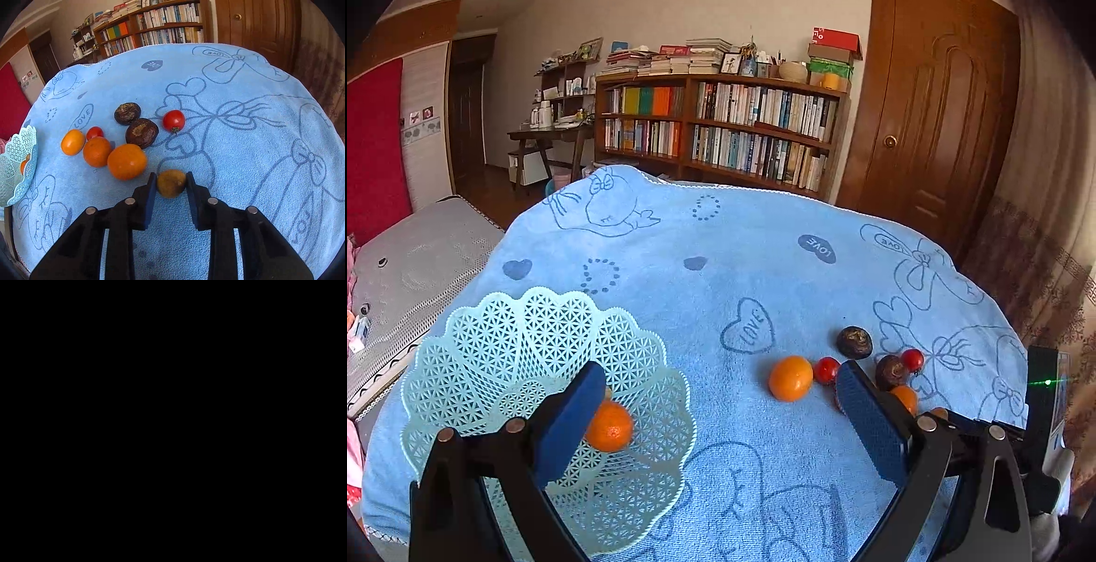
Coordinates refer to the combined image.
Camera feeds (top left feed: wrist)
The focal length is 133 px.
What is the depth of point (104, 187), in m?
0.134
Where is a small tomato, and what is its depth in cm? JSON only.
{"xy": [95, 133], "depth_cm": 16.6}
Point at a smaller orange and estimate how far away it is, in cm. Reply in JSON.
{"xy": [97, 152], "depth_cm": 13.5}
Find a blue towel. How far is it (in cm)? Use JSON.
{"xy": [248, 151], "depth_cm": 13.5}
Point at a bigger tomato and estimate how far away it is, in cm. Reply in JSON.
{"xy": [173, 121], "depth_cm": 15.5}
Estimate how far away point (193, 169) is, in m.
0.134
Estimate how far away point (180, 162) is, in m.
0.141
